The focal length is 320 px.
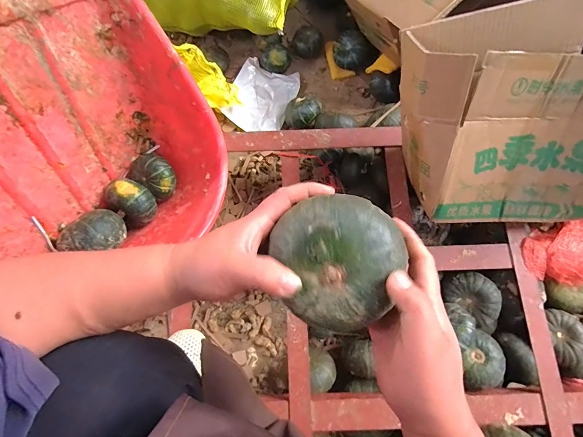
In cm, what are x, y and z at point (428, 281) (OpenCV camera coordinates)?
(10.4, 4.8, 24.1)

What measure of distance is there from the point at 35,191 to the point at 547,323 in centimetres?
97.5

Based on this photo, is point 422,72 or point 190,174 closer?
point 422,72

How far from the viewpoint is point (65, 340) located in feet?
0.83

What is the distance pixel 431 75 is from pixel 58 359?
57.3 cm

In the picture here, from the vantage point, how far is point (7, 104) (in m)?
0.45

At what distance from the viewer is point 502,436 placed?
1.717 ft

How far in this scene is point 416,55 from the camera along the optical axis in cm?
50.7

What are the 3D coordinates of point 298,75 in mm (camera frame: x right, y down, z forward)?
(21, -437, 971)

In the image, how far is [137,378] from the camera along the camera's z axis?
26.2cm

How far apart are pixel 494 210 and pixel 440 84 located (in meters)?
0.28

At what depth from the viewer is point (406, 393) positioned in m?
0.21

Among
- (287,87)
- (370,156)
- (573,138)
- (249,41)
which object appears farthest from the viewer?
(249,41)

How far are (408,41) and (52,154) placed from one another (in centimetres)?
63.4

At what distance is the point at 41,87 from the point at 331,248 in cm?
52.3

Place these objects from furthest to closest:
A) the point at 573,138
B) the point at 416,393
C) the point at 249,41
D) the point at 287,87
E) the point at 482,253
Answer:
the point at 249,41, the point at 287,87, the point at 482,253, the point at 573,138, the point at 416,393

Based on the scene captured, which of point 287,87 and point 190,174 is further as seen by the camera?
point 287,87

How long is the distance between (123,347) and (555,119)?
2.366 ft

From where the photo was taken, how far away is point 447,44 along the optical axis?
0.57 meters

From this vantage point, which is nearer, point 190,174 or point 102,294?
point 102,294

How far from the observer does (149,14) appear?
0.48 meters

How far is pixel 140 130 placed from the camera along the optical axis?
662 mm

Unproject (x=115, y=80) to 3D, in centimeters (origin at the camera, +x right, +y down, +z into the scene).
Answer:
(-31.5, -24.6, 56.6)
